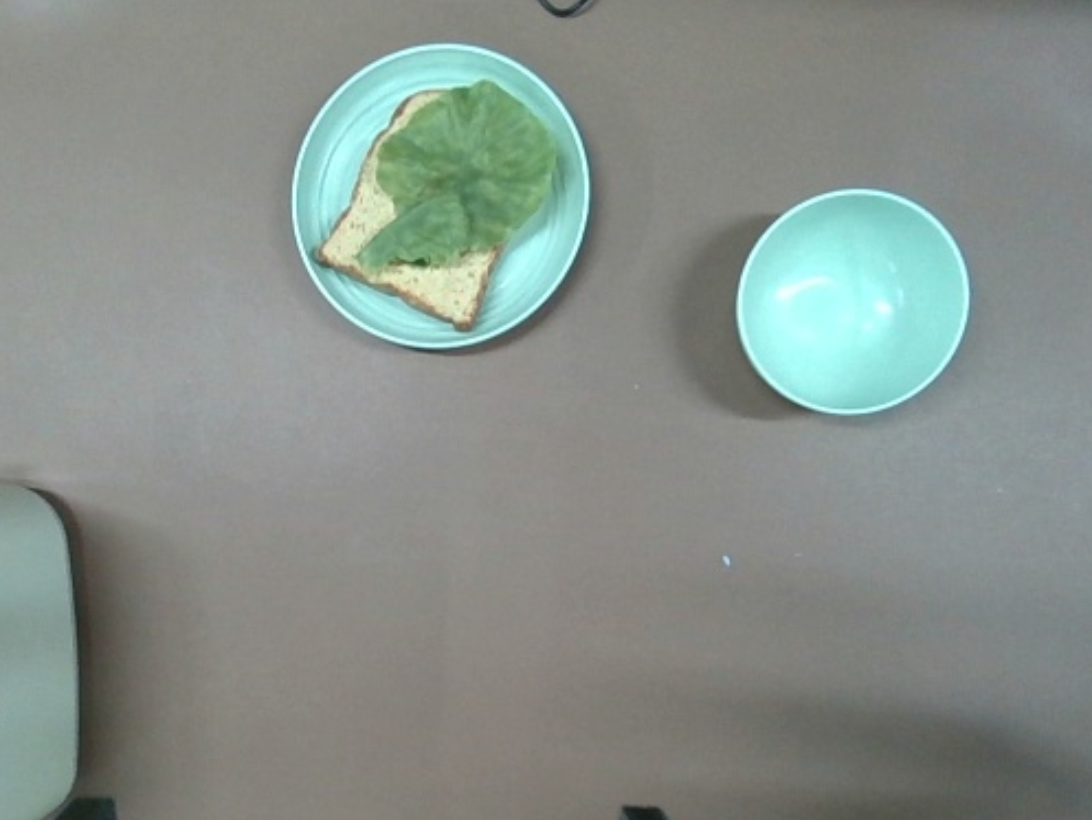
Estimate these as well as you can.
Measured across, the light-blue cup comes to 13.0 centimetres.
Measured from the camera, the light-blue cup is 54.5 centimetres away.
